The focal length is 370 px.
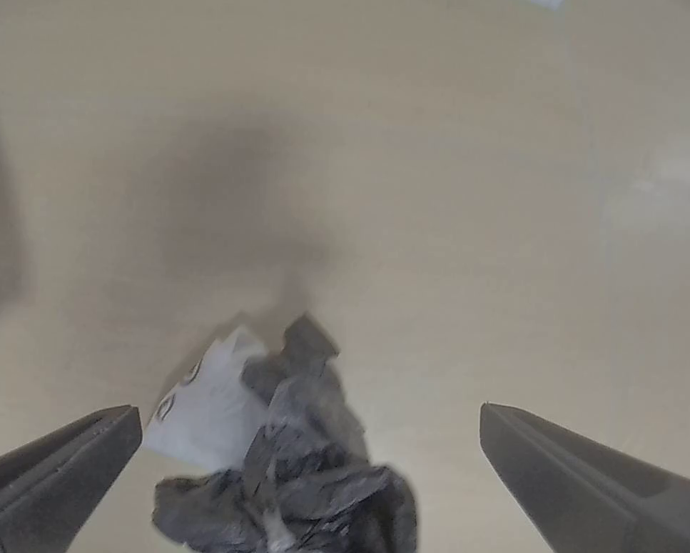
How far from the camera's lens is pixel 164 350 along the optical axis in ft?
0.852

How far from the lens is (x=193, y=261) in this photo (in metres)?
0.273

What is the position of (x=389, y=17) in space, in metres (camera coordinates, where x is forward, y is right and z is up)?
(0.343, 0.056, 0.278)

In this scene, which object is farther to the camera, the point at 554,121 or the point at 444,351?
the point at 554,121

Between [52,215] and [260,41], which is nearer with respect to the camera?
[52,215]

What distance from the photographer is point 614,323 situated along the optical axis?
0.332 metres

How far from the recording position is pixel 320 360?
19.4cm

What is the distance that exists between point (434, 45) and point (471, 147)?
12.6cm

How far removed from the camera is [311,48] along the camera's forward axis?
0.320m

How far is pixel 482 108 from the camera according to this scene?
34.0 cm

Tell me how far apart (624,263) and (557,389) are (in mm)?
156

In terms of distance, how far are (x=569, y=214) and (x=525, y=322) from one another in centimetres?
12.2

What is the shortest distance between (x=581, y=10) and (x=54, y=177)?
0.703 meters

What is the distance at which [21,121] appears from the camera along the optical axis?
26.2cm

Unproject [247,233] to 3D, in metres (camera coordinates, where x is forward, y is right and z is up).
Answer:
(0.283, -0.077, 0.033)

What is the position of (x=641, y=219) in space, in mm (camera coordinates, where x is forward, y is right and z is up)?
(359, 340, 54)

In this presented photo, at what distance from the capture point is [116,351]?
0.253 m

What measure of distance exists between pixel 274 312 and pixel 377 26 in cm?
30.9

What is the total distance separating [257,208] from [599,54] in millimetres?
499

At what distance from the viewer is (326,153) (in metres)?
0.304

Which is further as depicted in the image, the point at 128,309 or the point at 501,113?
the point at 501,113
